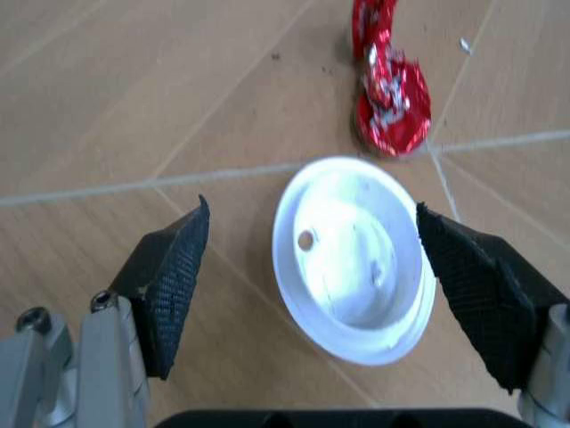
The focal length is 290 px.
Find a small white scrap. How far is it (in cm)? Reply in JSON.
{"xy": [464, 44], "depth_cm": 28.3}
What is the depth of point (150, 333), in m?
0.079
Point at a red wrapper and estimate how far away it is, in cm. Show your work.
Location: (393, 111)
Endpoints: (362, 78), (422, 77)
Span in pixels = sqrt((422 - 362)^2 + (78 - 77)^2) = 60 px
Physical span ≈ 4.9 cm
Depth = focal length * physical span / span in pixels = 290 * 4.9 / 60 = 23.7 cm
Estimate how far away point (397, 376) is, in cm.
17.1
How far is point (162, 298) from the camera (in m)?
0.084
